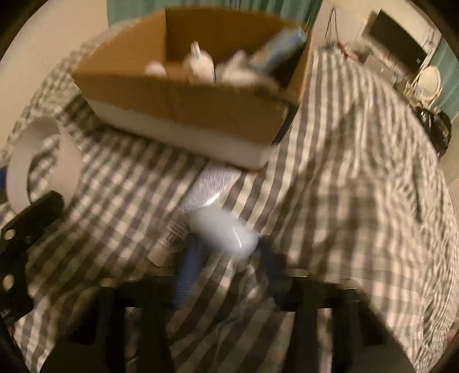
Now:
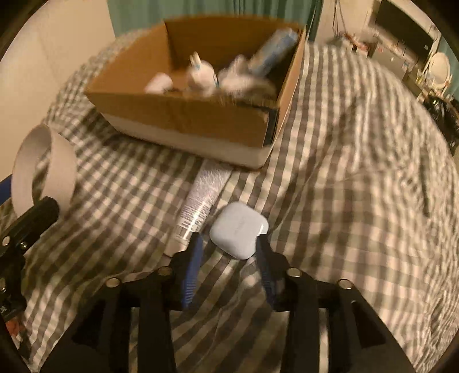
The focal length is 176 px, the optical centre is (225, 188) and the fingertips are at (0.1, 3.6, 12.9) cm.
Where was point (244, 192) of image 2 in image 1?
[242, 195]
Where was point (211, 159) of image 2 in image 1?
[207, 157]
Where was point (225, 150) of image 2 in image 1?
[224, 146]
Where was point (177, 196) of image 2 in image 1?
[165, 197]
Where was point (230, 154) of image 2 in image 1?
[230, 151]
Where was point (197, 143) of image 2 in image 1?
[192, 138]
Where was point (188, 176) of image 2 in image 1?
[178, 175]
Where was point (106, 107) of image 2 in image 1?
[94, 92]
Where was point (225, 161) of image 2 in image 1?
[221, 160]
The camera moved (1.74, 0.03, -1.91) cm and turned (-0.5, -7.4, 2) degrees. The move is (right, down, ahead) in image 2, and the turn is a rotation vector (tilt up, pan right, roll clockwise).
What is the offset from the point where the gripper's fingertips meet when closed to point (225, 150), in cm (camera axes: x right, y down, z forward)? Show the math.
In image 1: (224, 146)
Lens distortion: small
Corrected for the turn = (224, 146) rotated by (0.5, 7.4, -2) degrees = (245, 144)
Disparity in x = 245 − 225 = 20 px
Pixels from centre = 245 − 225 = 20 px
Depth = (focal length × move right − pixels from centre × move ahead) ÷ disparity = (176 × 1.74 − 20 × (-1.91)) ÷ 20 = (306.24 − (-38.2)) ÷ 20 = 344.44 ÷ 20 = 17.2 cm
Right of the camera = (x − centre x) × depth ÷ focal length = (225 − 225) × 17.2 ÷ 176 = 0.0 cm
Down from the camera = (y − centre y) × depth ÷ focal length = (150 − 188) × 17.2 ÷ 176 = -3.7 cm
Offset = (right, down, depth) − fingertips = (0.0, -3.7, 17.2) − (0.1, 3.6, 12.9) = (-0.1, -7.3, 4.3) cm
Between the fingers? no
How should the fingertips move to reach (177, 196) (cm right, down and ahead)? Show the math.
In image 1: (165, 197)
Lens distortion: too large to triangulate
Depth ≈ 19.1 cm
Right of the camera ≈ -5.4 cm
Down from the camera ≈ 0.9 cm
Offset = (right, down, depth) − fingertips = (-5.4, 0.9, 19.1) − (0.1, 3.6, 12.9) = (-5.5, -2.7, 6.2) cm
Between the fingers? no
